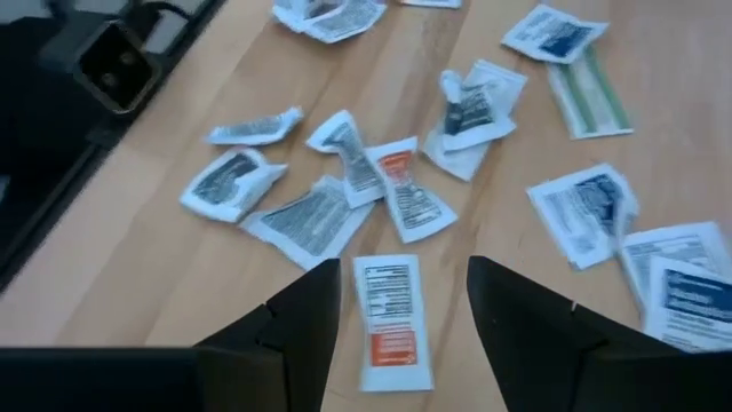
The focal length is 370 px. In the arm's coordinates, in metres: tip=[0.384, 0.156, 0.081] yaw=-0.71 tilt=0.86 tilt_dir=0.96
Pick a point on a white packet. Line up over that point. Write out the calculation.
White packet: at (395, 370)
Where the gripper would land: (409, 322)
Error right in the picture ≈ -0.007 m
Error up in the picture ≈ -0.021 m
Picture right, in the arm's axes = (cos(yaw), sin(yaw)) = (cos(-0.71), sin(-0.71)) = (0.758, -0.652)
Picture up, in the arm's axes = (-sin(yaw), cos(yaw)) = (0.652, 0.758)
Move = error right · picture right + error up · picture up = -0.007 · (0.758, -0.652) + (-0.021) · (0.652, 0.758) = (-0.019, -0.011) m
Goal = tip + move = (0.384, 0.156) + (-0.019, -0.011) = (0.365, 0.145) m
Distance to move = √((-0.019)² + (-0.011)²) = 0.022 m
Lined up already (within 0.02 m)? 0.022 ≥ 0.02, so no
